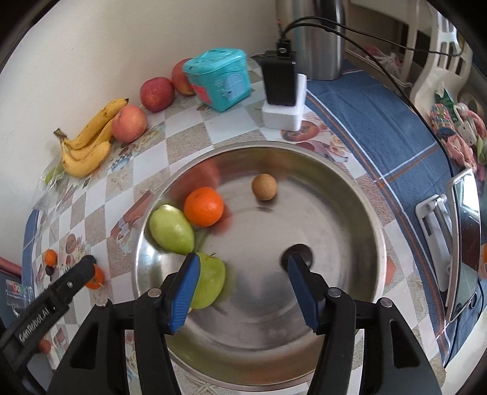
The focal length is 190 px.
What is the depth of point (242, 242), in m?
0.18
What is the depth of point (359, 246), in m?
0.14
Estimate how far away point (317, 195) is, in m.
0.17
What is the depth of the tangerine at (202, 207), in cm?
18.5
